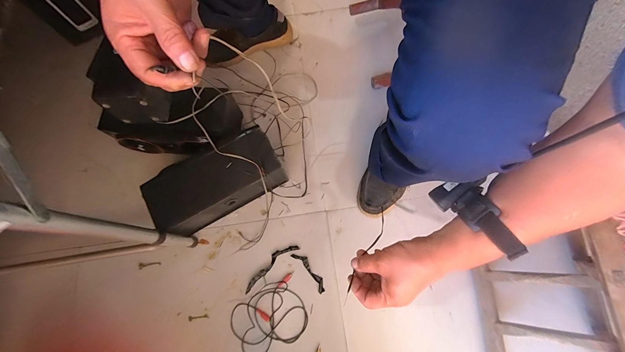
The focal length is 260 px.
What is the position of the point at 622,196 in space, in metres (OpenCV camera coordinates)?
(0.267, 0.018, 0.227)

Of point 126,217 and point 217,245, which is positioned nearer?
point 217,245

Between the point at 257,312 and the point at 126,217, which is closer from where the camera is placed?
the point at 257,312

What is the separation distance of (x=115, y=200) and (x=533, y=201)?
0.916 m

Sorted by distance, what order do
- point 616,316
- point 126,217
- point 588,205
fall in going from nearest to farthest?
point 588,205, point 616,316, point 126,217

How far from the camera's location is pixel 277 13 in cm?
68.5

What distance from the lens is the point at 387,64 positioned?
74.8 centimetres

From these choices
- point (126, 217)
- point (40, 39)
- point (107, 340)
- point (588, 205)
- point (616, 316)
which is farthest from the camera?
point (40, 39)

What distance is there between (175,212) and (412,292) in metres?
0.465

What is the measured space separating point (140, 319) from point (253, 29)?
73.4cm

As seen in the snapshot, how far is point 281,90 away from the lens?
0.725 meters

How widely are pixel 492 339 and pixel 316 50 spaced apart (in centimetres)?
82.1

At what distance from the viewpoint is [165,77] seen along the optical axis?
236mm

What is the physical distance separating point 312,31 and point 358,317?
30.35 inches

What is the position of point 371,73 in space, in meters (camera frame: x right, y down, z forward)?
(0.168, -0.293, 0.750)

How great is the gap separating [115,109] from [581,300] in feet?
3.443

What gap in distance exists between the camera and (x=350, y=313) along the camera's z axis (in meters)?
0.578

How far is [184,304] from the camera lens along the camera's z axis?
59.2 centimetres

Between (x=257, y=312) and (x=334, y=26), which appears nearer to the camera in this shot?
(x=257, y=312)

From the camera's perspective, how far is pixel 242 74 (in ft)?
2.342

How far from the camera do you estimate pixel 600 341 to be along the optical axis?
424 millimetres

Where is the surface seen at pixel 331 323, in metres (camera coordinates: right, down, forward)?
(0.041, 0.322, 0.572)

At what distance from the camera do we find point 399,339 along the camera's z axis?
565mm
